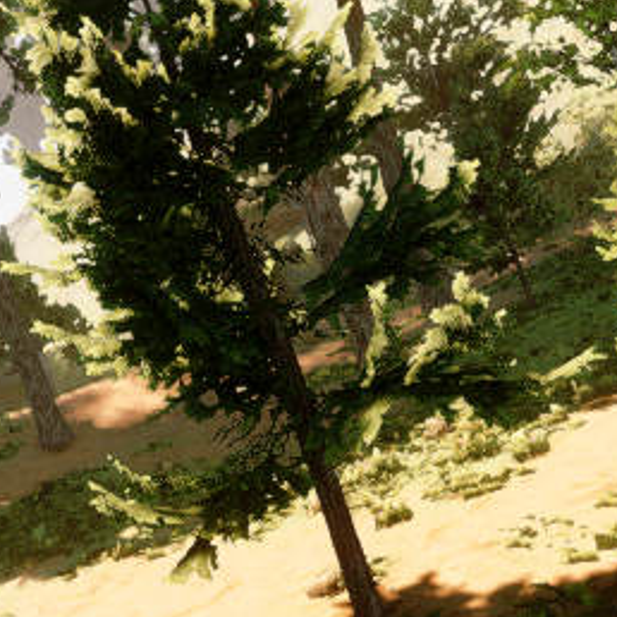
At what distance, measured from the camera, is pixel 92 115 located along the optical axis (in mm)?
4427

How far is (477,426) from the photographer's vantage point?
11926 millimetres

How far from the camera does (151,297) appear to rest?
4505 mm

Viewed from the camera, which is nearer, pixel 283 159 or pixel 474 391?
pixel 474 391

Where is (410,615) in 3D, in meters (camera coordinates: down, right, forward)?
(2.60, 0.84, 6.36)

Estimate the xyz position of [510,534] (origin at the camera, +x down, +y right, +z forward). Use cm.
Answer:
(223, 191, 760)

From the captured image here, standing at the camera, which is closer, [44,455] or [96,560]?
[96,560]

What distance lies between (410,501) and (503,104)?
17.2 m

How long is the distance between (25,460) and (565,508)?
537 inches

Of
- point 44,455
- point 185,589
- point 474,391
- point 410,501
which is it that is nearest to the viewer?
point 474,391

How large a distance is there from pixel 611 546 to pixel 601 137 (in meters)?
29.1

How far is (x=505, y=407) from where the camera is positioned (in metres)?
4.30

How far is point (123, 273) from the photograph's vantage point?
4.67 metres

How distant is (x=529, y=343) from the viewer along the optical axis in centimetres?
1512

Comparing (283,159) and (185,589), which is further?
(185,589)

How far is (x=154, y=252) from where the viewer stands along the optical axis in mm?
5623

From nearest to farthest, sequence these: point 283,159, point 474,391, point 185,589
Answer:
1. point 474,391
2. point 283,159
3. point 185,589

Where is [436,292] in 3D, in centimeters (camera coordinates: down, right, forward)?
(-23, 322, 2165)

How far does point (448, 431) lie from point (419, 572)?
5.58 m

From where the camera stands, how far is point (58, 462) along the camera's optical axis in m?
17.2

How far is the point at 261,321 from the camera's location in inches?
222

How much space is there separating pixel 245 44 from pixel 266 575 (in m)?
5.78

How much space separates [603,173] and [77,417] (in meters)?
20.2
